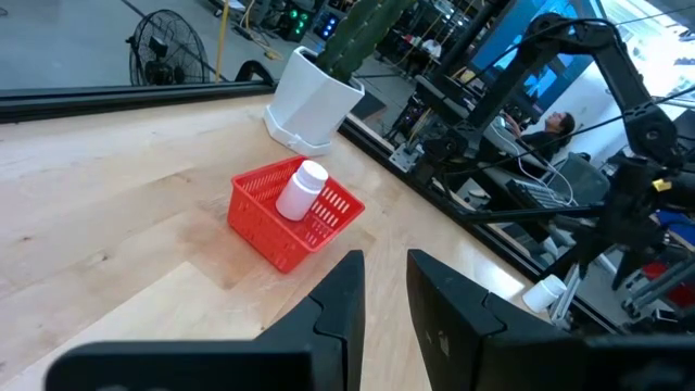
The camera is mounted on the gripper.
Operator: Depth check: which is nearer the camera, the red basket at (283, 239) or the white cylinder at (302, 189)?
Robot: The red basket
Operator: What does the white cylinder at (302, 189) measure across? A rough figure will do.
Robot: Roughly 0.04 metres
Operator: What's the overall length of the white cylinder at (302, 189)? A rough figure will do.
Robot: Roughly 0.08 metres
